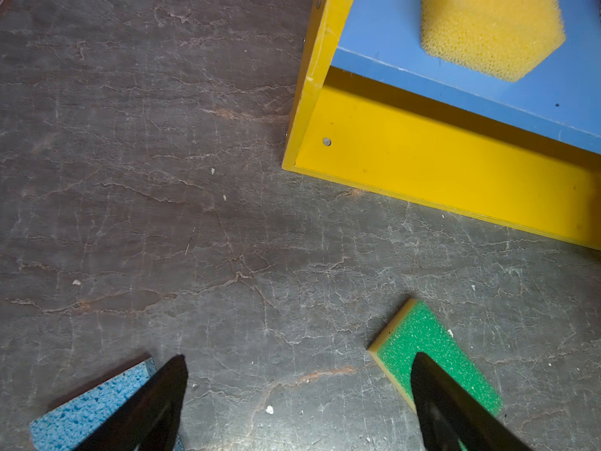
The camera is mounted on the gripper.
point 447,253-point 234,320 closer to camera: point 234,320
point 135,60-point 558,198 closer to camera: point 135,60
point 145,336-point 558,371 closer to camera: point 145,336
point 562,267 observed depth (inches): 12.4
